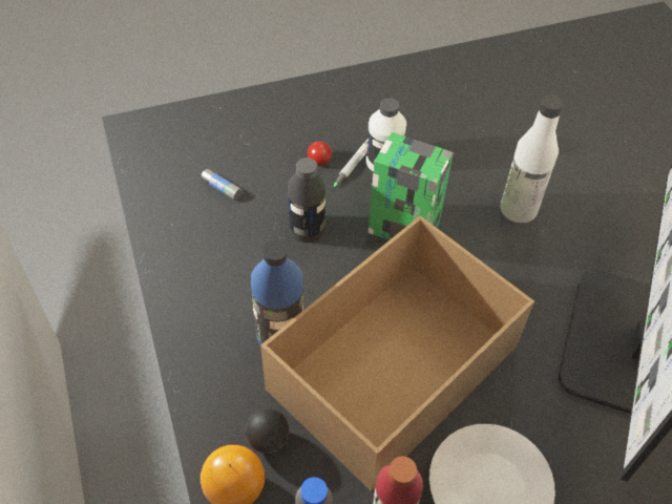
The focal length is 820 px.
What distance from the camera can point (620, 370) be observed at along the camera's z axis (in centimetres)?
113.8

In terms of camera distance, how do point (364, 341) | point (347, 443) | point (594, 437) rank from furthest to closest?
1. point (364, 341)
2. point (594, 437)
3. point (347, 443)

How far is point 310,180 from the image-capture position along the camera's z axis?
3.857ft

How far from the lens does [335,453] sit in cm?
105.4

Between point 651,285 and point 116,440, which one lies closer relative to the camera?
point 651,285

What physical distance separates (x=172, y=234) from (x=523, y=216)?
1.807ft

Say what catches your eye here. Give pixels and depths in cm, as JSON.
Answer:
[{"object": "bottle", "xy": [532, 164], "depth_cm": 119.6}, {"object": "ball", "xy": [319, 152], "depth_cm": 133.6}, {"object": "battery", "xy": [222, 184], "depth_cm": 131.2}]

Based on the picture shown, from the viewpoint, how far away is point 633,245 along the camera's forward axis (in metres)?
1.282

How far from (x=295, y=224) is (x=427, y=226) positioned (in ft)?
0.699

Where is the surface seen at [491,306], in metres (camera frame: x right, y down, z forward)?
(0.218, 0.075, 1.142)

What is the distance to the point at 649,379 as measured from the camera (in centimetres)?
95.6

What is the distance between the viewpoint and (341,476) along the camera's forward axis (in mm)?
1048

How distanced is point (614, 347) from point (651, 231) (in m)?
0.242

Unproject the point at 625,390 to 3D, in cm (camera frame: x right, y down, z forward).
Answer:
(39.6, 18.9, 111.9)

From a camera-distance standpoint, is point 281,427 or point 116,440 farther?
point 116,440

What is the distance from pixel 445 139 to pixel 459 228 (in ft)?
0.642

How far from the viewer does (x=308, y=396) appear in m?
1.003

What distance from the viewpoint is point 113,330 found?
1.955 metres
